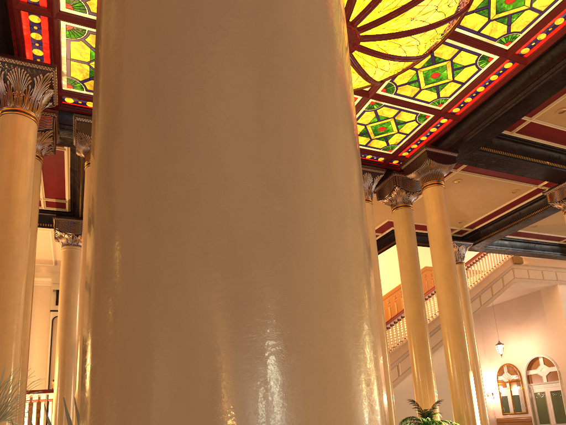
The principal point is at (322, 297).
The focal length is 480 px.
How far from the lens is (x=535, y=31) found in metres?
5.62

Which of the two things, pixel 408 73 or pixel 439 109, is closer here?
pixel 408 73

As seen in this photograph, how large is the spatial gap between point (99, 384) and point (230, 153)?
0.26 meters

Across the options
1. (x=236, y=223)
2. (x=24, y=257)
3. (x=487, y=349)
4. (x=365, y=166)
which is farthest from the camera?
(x=487, y=349)

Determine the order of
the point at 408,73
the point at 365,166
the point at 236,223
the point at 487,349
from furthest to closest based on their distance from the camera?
1. the point at 487,349
2. the point at 365,166
3. the point at 408,73
4. the point at 236,223

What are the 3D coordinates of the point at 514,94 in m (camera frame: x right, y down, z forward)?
(2.59, -2.76, 6.52)

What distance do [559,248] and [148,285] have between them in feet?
49.9

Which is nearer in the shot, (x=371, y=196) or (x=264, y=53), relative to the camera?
(x=264, y=53)

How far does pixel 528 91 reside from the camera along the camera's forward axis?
251 inches

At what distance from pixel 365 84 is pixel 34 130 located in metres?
3.75

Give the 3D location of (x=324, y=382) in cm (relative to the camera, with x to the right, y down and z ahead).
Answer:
(0, 8, 45)

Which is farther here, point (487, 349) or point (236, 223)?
point (487, 349)

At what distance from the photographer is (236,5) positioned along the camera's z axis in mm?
522

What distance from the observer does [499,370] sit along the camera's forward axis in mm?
18769

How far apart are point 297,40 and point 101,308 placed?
36 centimetres

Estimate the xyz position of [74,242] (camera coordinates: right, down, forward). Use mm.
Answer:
(-4470, -1003, 8686)

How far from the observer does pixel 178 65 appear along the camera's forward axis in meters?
0.50

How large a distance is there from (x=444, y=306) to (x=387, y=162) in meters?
2.82

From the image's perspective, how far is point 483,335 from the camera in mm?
19628

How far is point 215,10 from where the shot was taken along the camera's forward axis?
1.69ft

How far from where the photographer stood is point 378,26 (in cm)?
468

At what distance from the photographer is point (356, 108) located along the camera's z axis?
675 centimetres

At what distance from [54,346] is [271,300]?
13.8 m
